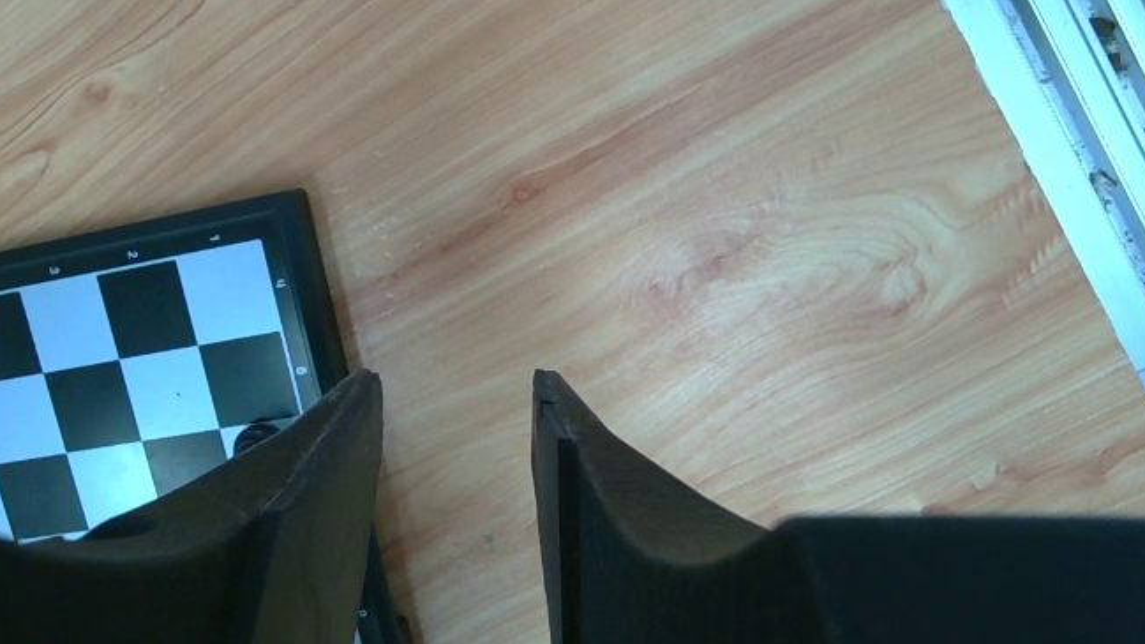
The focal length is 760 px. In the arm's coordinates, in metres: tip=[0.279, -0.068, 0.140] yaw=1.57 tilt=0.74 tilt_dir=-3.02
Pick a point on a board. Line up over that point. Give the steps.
Board: pixel (32, 381)
Going straight down, the gripper lands at: (510, 297)
Gap right in the picture ≈ -0.177 m
Gap up in the picture ≈ -0.032 m
Picture right, in the arm's axes = (cos(yaw), sin(yaw)) = (cos(1.57), sin(1.57)) = (0.001, 1.000)
Picture up, in the arm's axes = (-sin(yaw), cos(yaw)) = (-1.000, 0.001)
Move = gap right · picture right + gap up · picture up = -0.177 · (0.001, 1.000) + (-0.032) · (-1.000, 0.001) = (0.032, -0.177) m
Target = tip + move = (0.279, -0.068) + (0.032, -0.177) = (0.311, -0.245) m
Distance to move = √(0.032² + (-0.177)²) = 0.180 m
Already lined up (within 0.02 m)? 0.180 ≥ 0.02, so no
